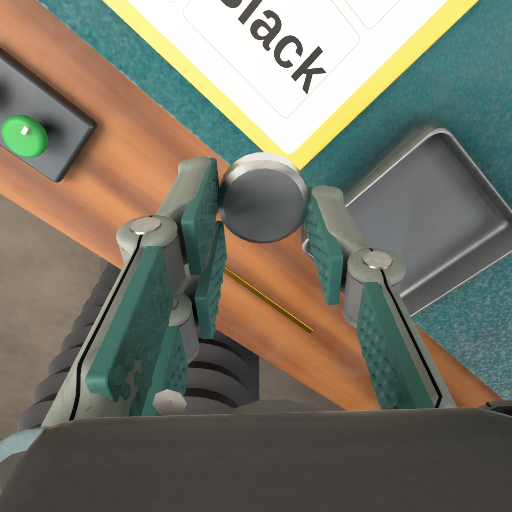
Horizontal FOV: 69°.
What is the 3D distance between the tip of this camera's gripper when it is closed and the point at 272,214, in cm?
0.9

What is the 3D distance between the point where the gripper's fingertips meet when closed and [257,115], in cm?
15.9

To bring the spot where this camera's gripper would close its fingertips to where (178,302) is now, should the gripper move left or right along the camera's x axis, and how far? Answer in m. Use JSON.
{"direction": "left", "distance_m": 0.025}

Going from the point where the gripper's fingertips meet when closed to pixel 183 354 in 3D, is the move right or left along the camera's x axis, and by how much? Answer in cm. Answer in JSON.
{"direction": "left", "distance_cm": 2.3}

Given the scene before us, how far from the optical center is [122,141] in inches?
11.04

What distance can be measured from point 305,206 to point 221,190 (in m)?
0.03

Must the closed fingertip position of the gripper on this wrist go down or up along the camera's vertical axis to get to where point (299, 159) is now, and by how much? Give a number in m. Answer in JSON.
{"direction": "up", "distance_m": 0.064}

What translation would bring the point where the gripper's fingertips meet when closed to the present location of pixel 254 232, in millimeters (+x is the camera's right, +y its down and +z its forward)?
(-4, -1, 10)

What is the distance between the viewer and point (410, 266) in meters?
0.34

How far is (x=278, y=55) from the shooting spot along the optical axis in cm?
24.2

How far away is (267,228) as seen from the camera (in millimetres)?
141

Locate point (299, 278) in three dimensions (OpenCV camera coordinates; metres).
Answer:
(0.041, 0.021, 0.353)

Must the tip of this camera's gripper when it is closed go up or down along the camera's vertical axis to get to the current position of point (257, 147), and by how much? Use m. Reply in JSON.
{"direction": "up", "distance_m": 0.073}

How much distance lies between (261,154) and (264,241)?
0.107ft

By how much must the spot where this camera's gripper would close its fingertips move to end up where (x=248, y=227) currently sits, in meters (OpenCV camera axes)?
(-0.006, -0.003, 0.008)

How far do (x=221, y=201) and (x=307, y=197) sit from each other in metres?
0.03

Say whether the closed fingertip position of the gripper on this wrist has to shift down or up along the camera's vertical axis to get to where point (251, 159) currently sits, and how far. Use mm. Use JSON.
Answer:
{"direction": "up", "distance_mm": 26}

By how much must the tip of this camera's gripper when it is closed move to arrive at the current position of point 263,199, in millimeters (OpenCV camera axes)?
(0, -12, 2)

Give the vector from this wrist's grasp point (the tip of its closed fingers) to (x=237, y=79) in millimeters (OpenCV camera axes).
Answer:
(-15, -110, 117)

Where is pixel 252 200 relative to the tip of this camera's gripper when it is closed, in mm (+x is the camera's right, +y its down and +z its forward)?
(-4, -12, 2)
